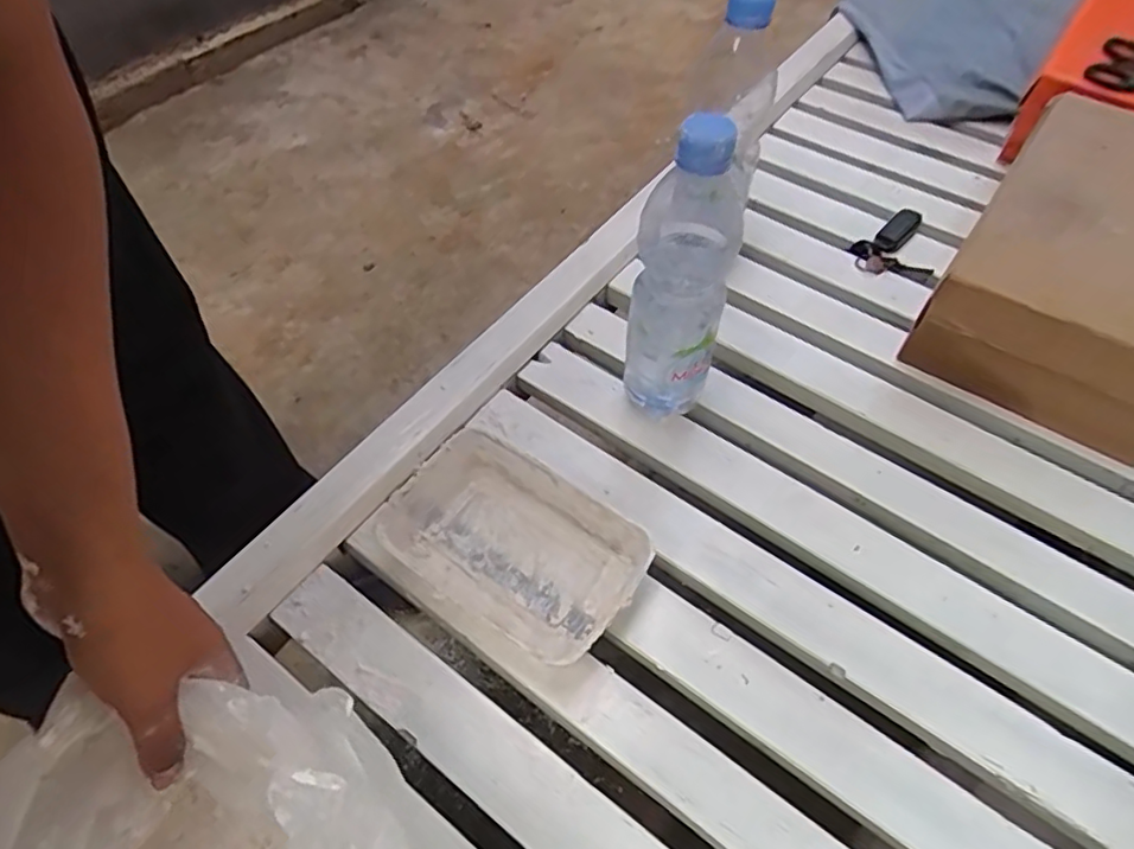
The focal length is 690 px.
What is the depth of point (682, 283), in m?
0.456
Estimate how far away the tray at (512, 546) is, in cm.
48.1
